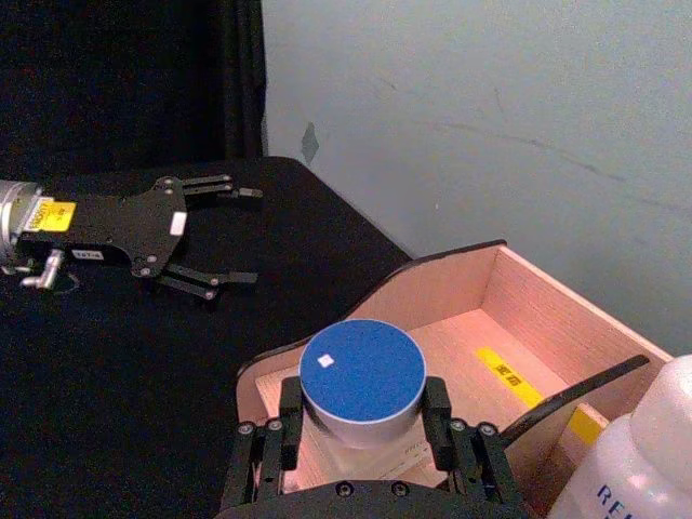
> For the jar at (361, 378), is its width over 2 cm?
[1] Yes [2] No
[1]
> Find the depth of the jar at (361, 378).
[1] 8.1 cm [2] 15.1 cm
[2]
